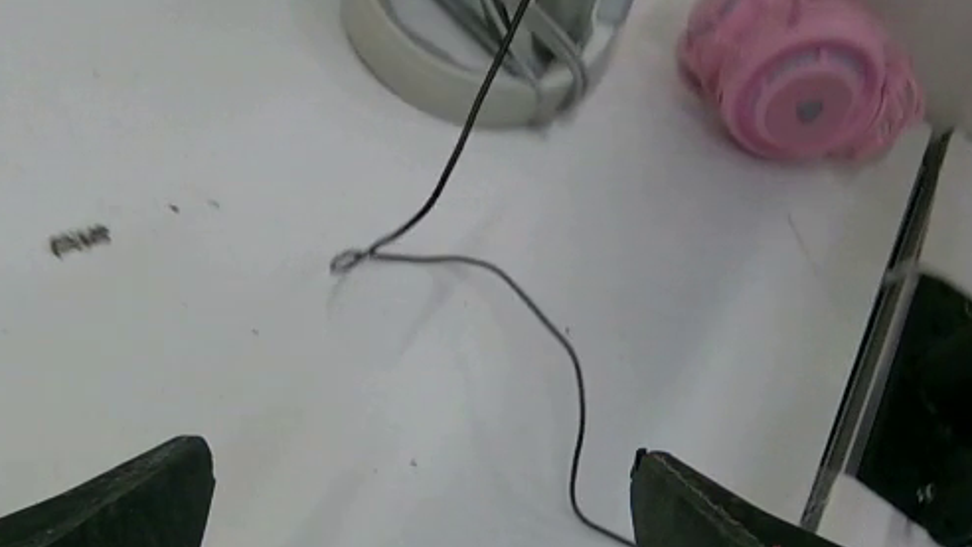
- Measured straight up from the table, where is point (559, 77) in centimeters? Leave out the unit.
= 4.2
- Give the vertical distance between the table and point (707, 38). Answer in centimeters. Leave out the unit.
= 4.6
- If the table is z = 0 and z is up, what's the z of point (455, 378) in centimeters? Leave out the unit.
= 0.0
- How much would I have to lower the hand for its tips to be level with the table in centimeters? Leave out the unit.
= 20.0
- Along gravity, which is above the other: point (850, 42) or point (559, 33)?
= point (850, 42)
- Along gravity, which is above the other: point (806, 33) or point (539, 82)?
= point (806, 33)
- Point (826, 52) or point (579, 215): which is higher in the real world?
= point (826, 52)
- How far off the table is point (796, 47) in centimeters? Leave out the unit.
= 8.6
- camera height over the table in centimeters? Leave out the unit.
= 33.6
